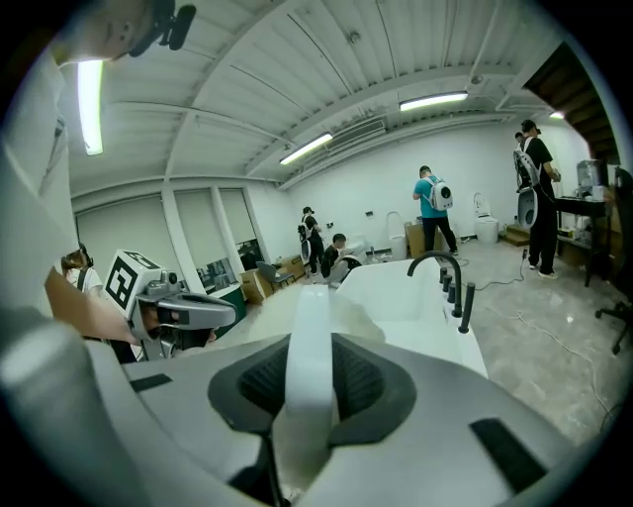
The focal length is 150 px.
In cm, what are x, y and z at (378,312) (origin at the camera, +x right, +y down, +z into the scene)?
(55.5, 46.1, 125.1)

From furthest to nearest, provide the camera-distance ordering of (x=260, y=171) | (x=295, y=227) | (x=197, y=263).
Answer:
(x=295, y=227), (x=260, y=171), (x=197, y=263)

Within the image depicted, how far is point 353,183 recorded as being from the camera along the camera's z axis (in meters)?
3.306

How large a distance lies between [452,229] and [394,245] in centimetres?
140.4

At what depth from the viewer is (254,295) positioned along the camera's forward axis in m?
2.507

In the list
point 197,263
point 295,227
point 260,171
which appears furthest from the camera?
point 295,227

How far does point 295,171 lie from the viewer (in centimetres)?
368.9

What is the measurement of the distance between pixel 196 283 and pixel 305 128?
3.049 metres

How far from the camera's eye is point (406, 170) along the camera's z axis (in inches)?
105.66

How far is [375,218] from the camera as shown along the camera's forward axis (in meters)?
3.317

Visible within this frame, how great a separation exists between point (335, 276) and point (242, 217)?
2.414 meters

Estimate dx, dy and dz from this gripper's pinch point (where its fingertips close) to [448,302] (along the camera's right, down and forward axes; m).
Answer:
(0.616, 0.138, 0.440)

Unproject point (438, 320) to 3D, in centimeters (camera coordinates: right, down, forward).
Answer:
(62.0, 30.1, 60.8)

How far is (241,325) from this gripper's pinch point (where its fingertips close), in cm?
243.0

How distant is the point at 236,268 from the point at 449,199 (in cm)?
384.3

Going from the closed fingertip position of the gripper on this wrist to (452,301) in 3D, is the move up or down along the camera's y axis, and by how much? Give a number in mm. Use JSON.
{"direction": "down", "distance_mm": 129}

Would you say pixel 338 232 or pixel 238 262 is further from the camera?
pixel 338 232

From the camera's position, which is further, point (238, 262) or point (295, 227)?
point (295, 227)

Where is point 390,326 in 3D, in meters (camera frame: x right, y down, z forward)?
(0.612, 0.542, 1.116)

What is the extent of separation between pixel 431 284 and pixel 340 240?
170.7 centimetres

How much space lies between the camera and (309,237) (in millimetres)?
3150

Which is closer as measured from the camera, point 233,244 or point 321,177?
point 233,244

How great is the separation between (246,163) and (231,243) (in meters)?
1.694

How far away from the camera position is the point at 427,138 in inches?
87.87

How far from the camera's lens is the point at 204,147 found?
1.665 m

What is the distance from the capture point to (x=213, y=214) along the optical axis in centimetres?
253.0

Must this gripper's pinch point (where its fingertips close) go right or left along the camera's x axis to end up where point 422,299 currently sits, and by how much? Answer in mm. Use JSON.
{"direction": "right", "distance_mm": 866}
